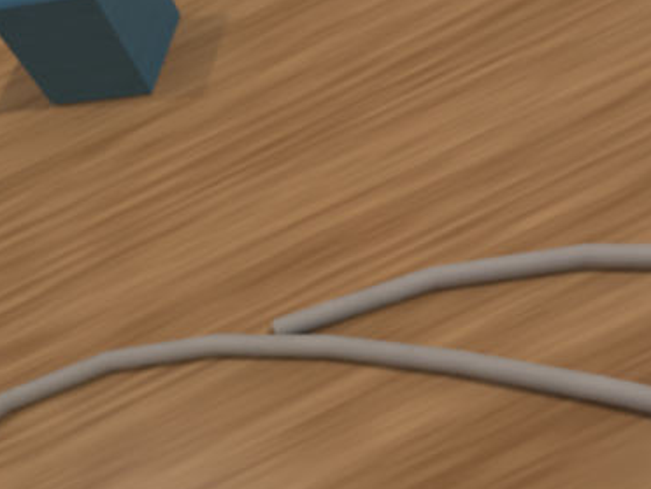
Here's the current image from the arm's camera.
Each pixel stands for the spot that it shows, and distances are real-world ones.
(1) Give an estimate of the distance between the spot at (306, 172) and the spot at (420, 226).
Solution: Best guess: 0.046 m.
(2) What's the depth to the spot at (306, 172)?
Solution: About 0.229 m.
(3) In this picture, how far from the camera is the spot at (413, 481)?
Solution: 0.160 m, roughly.
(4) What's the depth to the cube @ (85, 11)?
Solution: I'd estimate 0.245 m.
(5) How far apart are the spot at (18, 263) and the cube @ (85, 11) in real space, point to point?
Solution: 0.090 m or so.
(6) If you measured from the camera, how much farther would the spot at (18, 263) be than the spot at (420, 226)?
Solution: About 0.034 m.
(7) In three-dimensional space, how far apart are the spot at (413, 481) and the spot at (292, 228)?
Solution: It comes to 0.089 m.
